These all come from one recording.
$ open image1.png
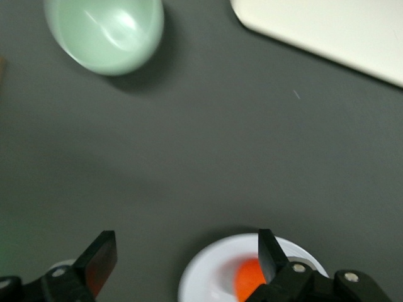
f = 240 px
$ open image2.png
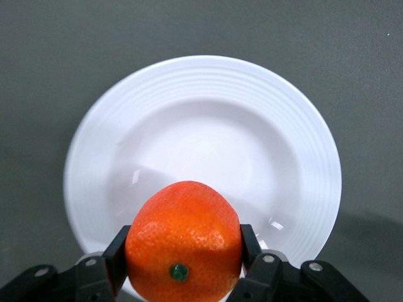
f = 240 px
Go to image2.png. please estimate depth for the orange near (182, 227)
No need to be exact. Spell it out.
one hundred twenty-one millimetres
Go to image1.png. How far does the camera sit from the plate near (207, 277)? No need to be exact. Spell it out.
three hundred eighty-one millimetres
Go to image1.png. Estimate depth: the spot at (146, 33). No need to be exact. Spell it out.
three hundred sixteen millimetres
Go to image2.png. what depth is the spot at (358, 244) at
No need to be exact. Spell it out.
two hundred forty-five millimetres
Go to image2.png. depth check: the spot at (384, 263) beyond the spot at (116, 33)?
yes
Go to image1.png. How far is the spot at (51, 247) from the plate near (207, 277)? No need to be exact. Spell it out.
two hundred sixty-five millimetres
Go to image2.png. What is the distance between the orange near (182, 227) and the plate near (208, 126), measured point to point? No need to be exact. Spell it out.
one hundred seven millimetres
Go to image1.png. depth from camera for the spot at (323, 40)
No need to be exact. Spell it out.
three hundred fourteen millimetres
